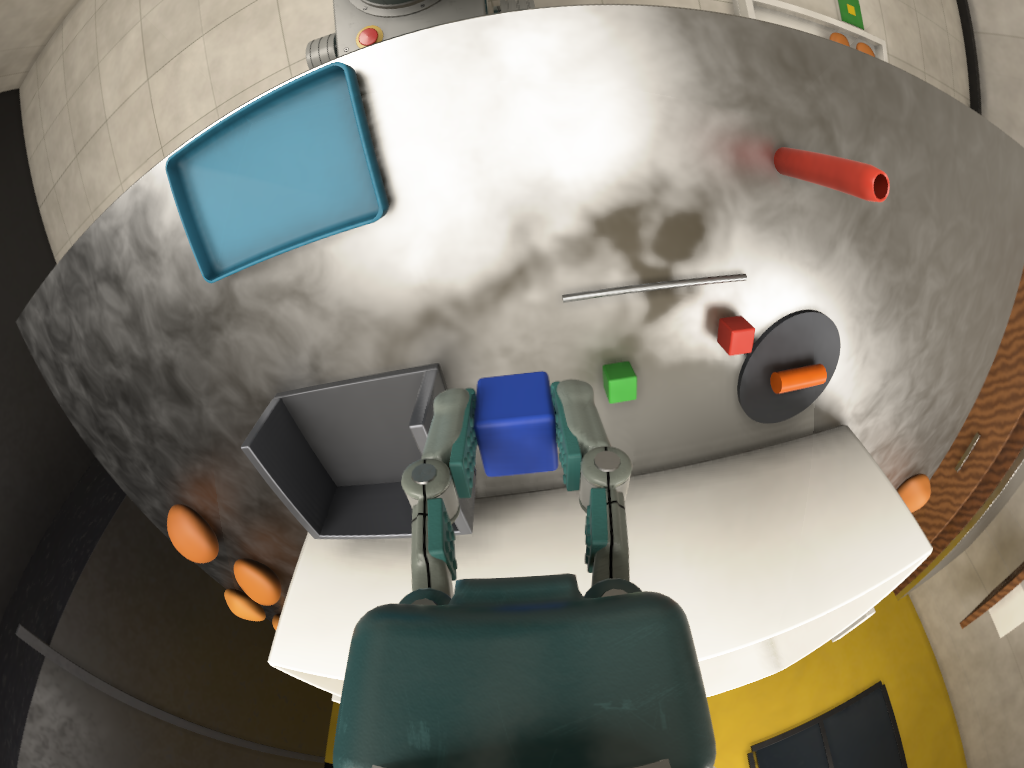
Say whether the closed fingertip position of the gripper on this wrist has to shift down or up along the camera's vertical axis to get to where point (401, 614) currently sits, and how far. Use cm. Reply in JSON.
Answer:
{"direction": "down", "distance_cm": 2.5}

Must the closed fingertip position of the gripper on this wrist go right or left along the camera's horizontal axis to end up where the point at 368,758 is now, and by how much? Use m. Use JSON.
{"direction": "left", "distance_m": 0.021}

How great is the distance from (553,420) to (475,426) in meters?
0.02

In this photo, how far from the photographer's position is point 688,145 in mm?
220

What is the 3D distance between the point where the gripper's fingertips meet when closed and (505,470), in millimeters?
17

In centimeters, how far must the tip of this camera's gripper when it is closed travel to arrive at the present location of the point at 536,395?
1.1

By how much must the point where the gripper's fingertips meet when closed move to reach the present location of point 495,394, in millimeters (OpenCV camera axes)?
(-6, -9, 5)

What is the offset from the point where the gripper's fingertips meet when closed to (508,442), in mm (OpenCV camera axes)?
(-2, 5, -2)

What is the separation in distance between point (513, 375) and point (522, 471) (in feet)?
0.11

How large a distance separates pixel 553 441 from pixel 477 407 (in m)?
0.03

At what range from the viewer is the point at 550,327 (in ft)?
1.01

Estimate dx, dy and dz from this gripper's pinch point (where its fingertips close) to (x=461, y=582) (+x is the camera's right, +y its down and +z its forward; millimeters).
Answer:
(-10, 22, -58)

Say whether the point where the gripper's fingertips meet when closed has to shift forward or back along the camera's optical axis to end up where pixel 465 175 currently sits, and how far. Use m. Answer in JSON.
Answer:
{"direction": "forward", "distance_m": 0.118}

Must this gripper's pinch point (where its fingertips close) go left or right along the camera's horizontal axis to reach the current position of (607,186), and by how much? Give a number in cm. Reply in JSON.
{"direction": "right", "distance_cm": 6.6}

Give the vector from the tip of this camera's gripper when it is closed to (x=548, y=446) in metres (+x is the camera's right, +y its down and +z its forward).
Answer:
(0.010, 0.007, 0.000)

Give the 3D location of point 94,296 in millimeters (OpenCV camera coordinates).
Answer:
(-498, -104, 255)

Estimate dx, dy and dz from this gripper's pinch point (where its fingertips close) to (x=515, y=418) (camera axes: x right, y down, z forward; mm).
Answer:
(0, -2, -5)

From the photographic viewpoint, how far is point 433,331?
0.31 meters

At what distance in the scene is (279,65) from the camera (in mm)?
706

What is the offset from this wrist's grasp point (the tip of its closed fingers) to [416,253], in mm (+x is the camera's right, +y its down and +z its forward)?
(-72, -109, 150)
